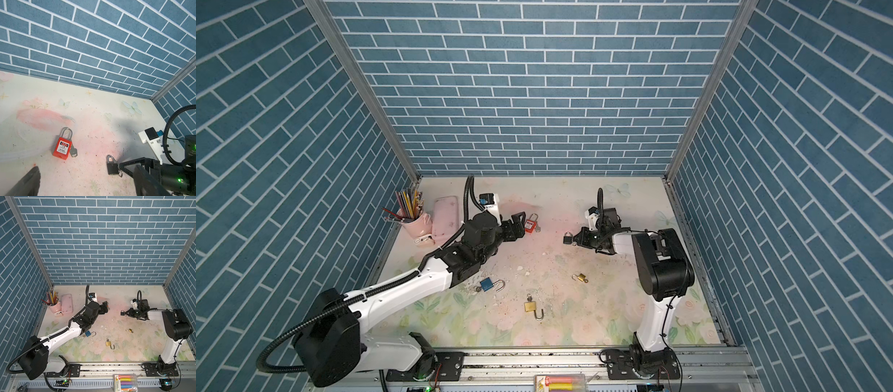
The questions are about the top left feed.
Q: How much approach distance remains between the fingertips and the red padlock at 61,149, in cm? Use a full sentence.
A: The remaining forward travel before the fingers are even with the red padlock at 61,149 is 15.8 cm.
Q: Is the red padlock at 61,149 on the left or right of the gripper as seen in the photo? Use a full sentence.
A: With respect to the fingers, the red padlock at 61,149 is located on the left.
